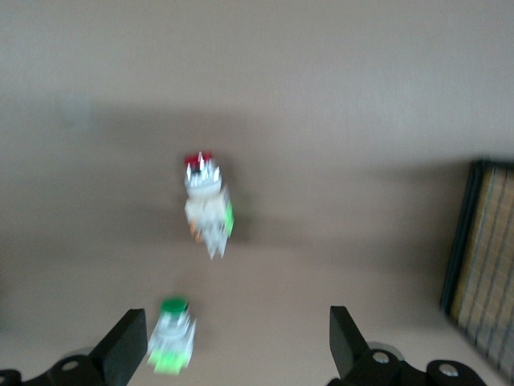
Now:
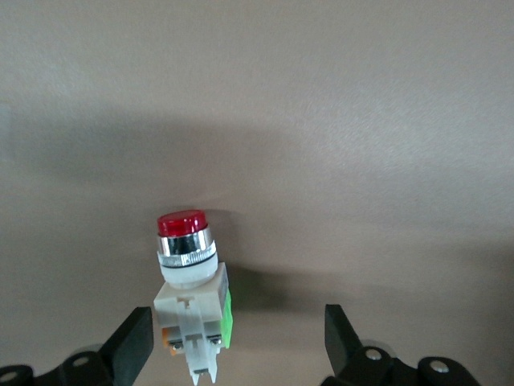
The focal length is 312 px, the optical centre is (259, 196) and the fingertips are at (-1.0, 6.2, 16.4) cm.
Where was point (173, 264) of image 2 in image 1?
[193, 186]
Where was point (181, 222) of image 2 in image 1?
[197, 156]
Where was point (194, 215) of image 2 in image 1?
[205, 155]
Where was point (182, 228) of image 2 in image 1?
[198, 162]
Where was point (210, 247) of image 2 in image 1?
[216, 174]
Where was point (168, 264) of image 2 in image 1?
[190, 186]
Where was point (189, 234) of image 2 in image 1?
[202, 166]
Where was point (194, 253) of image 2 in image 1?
[206, 179]
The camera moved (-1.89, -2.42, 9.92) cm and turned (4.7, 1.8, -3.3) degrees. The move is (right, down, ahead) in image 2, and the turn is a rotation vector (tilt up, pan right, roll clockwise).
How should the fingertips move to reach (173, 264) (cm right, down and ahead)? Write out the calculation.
Match in image 1: (193, 186)
Lens distortion: small
Without the rotation = (193, 186) rotated by (-4.7, -1.8, 3.3) degrees = (183, 208)
Shift in y = 208 - 264 = -56 px
Pixels from centre = 208 - 196 = 12 px
Depth = (focal length * move down - pixels from centre * move ahead) / shift = (312 * (-2.42) - 12 * 9.92) / (-56) = (-755.04 - 119.04) / (-56) = -874.08 / (-56) = 15.6 cm
Right of the camera = (x - centre x) * depth / focal length = (173 - 259) * 15.6 / 312 = -4.3 cm
Down from the camera = (y - centre y) * depth / focal length = (264 - 196) * 15.6 / 312 = 3.4 cm
Offset = (right, down, depth) - fingertips = (-4.3, 3.4, 15.6) - (-1.0, 6.2, 16.4) = (-3.3, -2.8, -0.8) cm
Between the fingers? no
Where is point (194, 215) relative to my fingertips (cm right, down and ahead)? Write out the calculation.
Match in image 1: (205, 155)
Lens distortion: small
Without the rotation = (205, 155) rotated by (-4.7, -1.8, 3.3) degrees = (197, 177)
Shift in y = 177 - 215 = -38 px
Pixels from centre = 177 - 196 = -19 px
Depth = (focal length * move down - pixels from centre * move ahead) / shift = (312 * (-2.42) - (-19) * 9.92) / (-38) = (-755.04 - (-188.48)) / (-38) = -566.56 / (-38) = 14.9 cm
Right of the camera = (x - centre x) * depth / focal length = (194 - 259) * 14.9 / 312 = -3.1 cm
Down from the camera = (y - centre y) * depth / focal length = (215 - 196) * 14.9 / 312 = 0.9 cm
Offset = (right, down, depth) - fingertips = (-3.1, 0.9, 14.9) - (-1.0, 6.2, 16.4) = (-2.1, -5.3, -1.5) cm
Between the fingers? no
